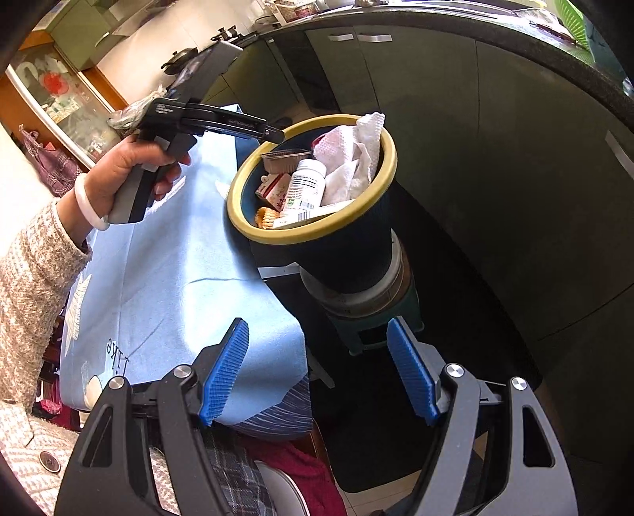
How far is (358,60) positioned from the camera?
0.546 metres

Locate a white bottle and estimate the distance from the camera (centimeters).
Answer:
[307, 185], 29.6 centimeters

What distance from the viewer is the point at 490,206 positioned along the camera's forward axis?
44.3 cm

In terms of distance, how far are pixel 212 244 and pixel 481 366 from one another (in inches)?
30.91

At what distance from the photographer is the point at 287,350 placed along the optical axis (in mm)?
215

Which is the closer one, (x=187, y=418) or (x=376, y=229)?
(x=187, y=418)

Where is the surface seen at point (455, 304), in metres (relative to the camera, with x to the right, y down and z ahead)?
(0.462, 0.137, 0.696)

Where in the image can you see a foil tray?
(283, 157)

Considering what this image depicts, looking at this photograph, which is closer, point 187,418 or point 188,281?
point 187,418

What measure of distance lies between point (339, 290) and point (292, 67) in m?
1.444

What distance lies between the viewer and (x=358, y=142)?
290 millimetres

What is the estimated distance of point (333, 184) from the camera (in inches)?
11.74

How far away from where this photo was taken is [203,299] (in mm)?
213

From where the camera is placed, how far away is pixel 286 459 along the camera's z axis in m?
0.316

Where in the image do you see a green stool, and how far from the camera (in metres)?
(377, 318), 0.512 metres

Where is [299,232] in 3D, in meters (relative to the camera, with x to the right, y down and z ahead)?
(-0.014, -0.030, 0.243)

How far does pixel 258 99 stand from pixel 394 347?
2.014 meters

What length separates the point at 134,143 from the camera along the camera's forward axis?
16.1 cm

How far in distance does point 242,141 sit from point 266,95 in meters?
1.404

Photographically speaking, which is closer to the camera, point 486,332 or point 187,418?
point 187,418
